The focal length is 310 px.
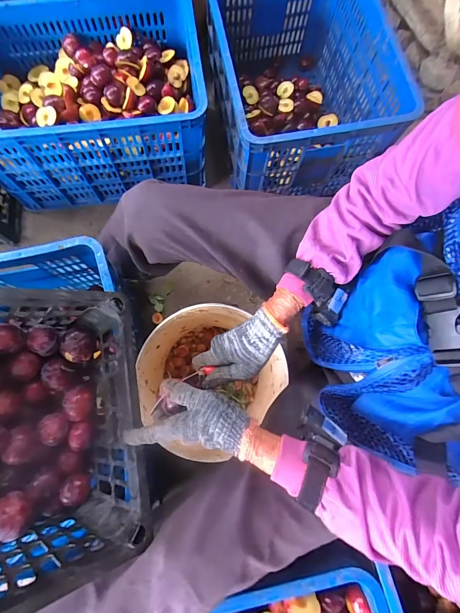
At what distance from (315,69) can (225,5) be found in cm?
31.7

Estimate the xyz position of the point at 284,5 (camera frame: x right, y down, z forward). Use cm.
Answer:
(15.1, -84.5, 82.2)

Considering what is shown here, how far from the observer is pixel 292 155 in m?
0.67

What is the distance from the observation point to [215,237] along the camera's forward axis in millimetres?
442

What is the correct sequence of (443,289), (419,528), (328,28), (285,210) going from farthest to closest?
(328,28), (285,210), (443,289), (419,528)

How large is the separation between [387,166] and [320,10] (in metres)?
0.83

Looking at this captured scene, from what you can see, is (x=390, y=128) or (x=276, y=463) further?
(x=390, y=128)

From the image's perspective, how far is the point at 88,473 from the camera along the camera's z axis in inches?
21.01

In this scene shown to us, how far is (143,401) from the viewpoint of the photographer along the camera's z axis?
22.32 inches

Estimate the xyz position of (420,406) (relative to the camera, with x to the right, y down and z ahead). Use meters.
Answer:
(0.211, 0.109, 0.381)

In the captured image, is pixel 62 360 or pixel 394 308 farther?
pixel 62 360

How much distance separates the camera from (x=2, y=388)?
0.45 meters

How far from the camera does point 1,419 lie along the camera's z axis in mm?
460

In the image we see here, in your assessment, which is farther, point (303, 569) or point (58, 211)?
point (58, 211)

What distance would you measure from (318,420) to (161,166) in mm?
656

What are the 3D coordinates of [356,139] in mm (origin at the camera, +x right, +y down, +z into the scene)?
(261, -353, 648)

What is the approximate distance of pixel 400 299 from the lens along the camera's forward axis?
0.36m

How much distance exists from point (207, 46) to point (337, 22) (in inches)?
14.46

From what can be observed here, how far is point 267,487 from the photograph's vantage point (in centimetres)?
41.6

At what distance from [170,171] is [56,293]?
0.49 meters

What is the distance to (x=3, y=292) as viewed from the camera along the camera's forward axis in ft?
1.23

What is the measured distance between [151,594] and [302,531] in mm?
185

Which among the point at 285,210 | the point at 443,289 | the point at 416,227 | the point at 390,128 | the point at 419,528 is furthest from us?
the point at 390,128
